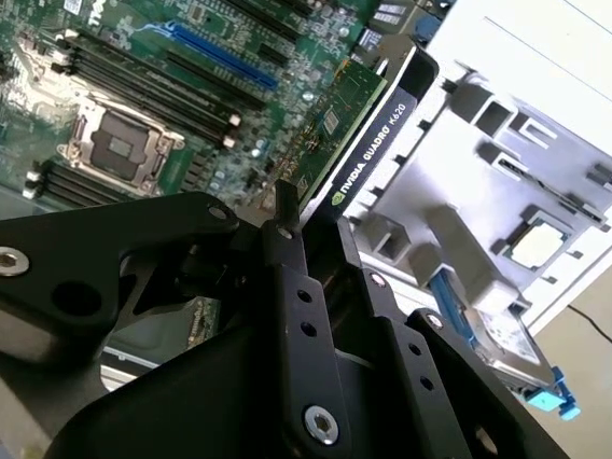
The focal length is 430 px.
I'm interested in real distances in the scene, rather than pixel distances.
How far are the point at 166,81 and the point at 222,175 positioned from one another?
0.306ft

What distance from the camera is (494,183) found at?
0.43 m

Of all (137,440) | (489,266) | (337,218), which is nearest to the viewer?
(137,440)

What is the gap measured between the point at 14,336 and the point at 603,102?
0.49 metres

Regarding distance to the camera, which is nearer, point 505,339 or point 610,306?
point 505,339

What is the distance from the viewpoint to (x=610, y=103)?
40.6 cm

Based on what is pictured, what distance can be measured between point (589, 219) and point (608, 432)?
6.743 ft

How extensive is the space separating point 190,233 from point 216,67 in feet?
0.97

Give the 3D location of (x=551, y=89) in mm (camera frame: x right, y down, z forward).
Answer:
(225, -128, 397)

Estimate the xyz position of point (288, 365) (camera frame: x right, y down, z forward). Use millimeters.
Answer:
(-3, 22, 70)

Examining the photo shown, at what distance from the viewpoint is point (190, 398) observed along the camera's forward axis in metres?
0.07

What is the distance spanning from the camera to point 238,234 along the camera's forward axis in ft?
0.37

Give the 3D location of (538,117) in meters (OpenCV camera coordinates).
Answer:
(0.214, -0.103, 0.398)

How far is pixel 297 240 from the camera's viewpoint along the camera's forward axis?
115 millimetres

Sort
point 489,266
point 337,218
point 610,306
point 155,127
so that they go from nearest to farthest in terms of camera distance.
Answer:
point 337,218, point 489,266, point 155,127, point 610,306

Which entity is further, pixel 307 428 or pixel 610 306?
pixel 610 306

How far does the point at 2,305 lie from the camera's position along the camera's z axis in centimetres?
5.8

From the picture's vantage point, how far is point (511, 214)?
0.45 m

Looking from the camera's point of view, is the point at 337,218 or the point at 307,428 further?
the point at 337,218

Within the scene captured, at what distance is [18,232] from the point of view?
0.07 metres

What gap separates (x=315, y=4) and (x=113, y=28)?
0.16 metres

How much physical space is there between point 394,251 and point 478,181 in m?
0.11

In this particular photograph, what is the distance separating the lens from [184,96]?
362 mm
